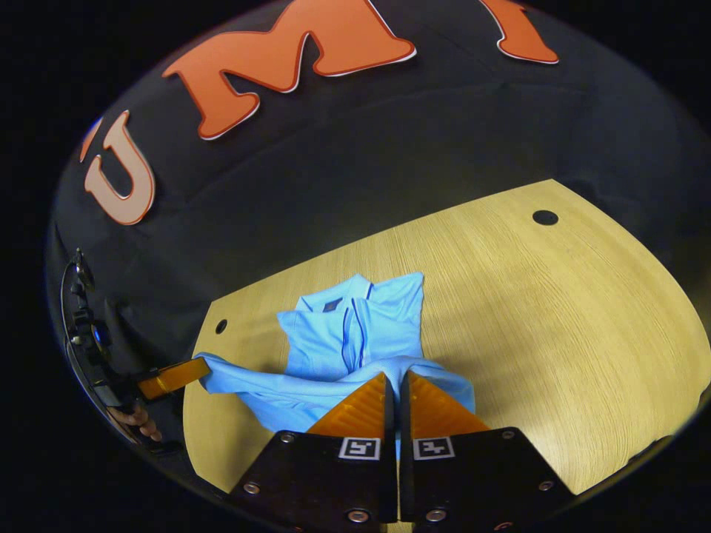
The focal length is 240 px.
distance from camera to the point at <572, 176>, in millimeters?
Roughly 376 mm from the viewpoint.

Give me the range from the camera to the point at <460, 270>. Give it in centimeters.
It's 36.6 cm away.

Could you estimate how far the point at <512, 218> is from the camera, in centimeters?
Roughly 39.2 cm.

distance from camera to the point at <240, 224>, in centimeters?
48.4 cm, roughly.

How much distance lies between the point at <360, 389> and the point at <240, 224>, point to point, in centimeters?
Just about 48.8 cm.

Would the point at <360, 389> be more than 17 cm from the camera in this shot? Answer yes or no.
No.

